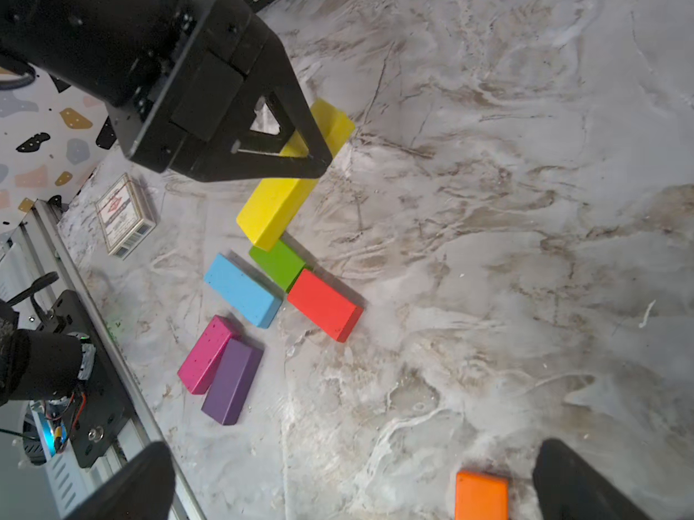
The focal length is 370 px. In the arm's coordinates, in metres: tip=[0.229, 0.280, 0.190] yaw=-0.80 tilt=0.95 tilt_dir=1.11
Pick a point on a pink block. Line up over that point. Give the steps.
Pink block: pixel (203, 359)
Going straight down, the gripper lands at: (473, 438)
Offset right in the image ≈ -0.222 m
Offset up in the image ≈ 0.054 m
Image right, in the arm's axes = (cos(yaw), sin(yaw)) = (cos(-0.80), sin(-0.80)) = (0.697, -0.717)
Image up, in the arm's axes = (-sin(yaw), cos(yaw)) = (0.717, 0.697)
Move = offset right × image right + offset up × image up = -0.222 × (0.697, -0.717) + 0.054 × (0.717, 0.697) = (-0.116, 0.197) m
Goal = tip + move = (0.229, 0.280) + (-0.116, 0.197) = (0.113, 0.477) m
Distance to move = √((-0.116)² + 0.197²) = 0.229 m
Lined up before moving (within 0.02 m)? 0.229 ≥ 0.02, so no
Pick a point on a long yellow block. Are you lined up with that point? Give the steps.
Long yellow block: pixel (277, 199)
Going straight down, the gripper lands at: (473, 438)
Offset right in the image ≈ -0.080 m
Offset up in the image ≈ 0.119 m
Image right, in the arm's axes = (cos(yaw), sin(yaw)) = (cos(-0.80), sin(-0.80)) = (0.697, -0.717)
Image up, in the arm's axes = (-sin(yaw), cos(yaw)) = (0.717, 0.697)
Move = offset right × image right + offset up × image up = -0.080 × (0.697, -0.717) + 0.119 × (0.717, 0.697) = (0.030, 0.140) m
Goal = tip + move = (0.229, 0.280) + (0.030, 0.140) = (0.259, 0.420) m
Distance to move = √(0.030² + 0.140²) = 0.143 m
Lined up (within 0.02 m)? 0.143 ≥ 0.02, so no
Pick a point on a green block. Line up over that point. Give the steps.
Green block: pixel (288, 261)
Going straight down, the gripper lands at: (473, 438)
Offset right in the image ≈ -0.138 m
Offset up in the image ≈ 0.126 m
Image right, in the arm's axes = (cos(yaw), sin(yaw)) = (cos(-0.80), sin(-0.80)) = (0.697, -0.717)
Image up, in the arm's axes = (-sin(yaw), cos(yaw)) = (0.717, 0.697)
Move = offset right × image right + offset up × image up = -0.138 × (0.697, -0.717) + 0.126 × (0.717, 0.697) = (-0.006, 0.187) m
Goal = tip + move = (0.229, 0.280) + (-0.006, 0.187) = (0.223, 0.467) m
Distance to move = √((-0.006)² + 0.187²) = 0.187 m
Lined up before moving (within 0.02 m)? 0.187 ≥ 0.02, so no
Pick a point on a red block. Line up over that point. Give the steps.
Red block: pixel (321, 303)
Going straight down, the gripper lands at: (473, 438)
Offset right in the image ≈ -0.104 m
Offset up in the image ≈ 0.088 m
Image right, in the arm's axes = (cos(yaw), sin(yaw)) = (cos(-0.80), sin(-0.80)) = (0.697, -0.717)
Image up, in the arm's axes = (-sin(yaw), cos(yaw)) = (0.717, 0.697)
Move = offset right × image right + offset up × image up = -0.104 × (0.697, -0.717) + 0.088 × (0.717, 0.697) = (-0.009, 0.136) m
Goal = tip + move = (0.229, 0.280) + (-0.009, 0.136) = (0.220, 0.416) m
Distance to move = √((-0.009)² + 0.136²) = 0.136 m
Lined up before moving (within 0.02 m)? 0.136 ≥ 0.02, so no
